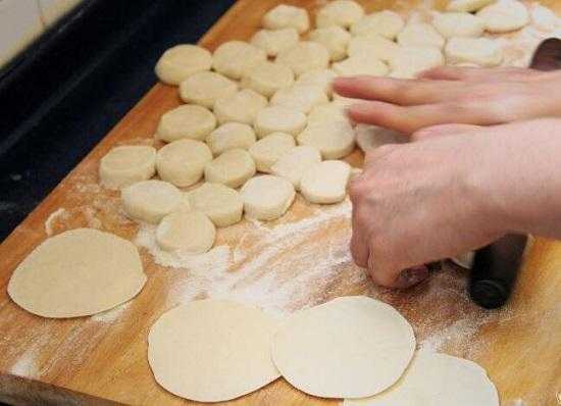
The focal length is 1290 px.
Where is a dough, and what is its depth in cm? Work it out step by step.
Position in the image: (344, 348)
Edges: (272, 355), (414, 341)
Size in pixels = sqrt((414 - 272)**2 + (355 - 341)**2) = 143 px
Real size ~ 8.0 cm
Depth = focal length * real size / size in pixels = 1290 * 8.0 / 143 = 72.2 cm
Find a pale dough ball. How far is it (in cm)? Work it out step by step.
Position in the image: (186, 123)
Edges: (156, 129), (215, 118)
Size in pixels = sqrt((215 - 156)**2 + (129 - 118)**2) = 60 px
Real size ~ 4.1 cm
Depth = focal length * real size / size in pixels = 1290 * 4.1 / 60 = 88.1 cm
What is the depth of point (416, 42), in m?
0.965
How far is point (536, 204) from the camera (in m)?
0.662
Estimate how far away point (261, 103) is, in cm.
90.8
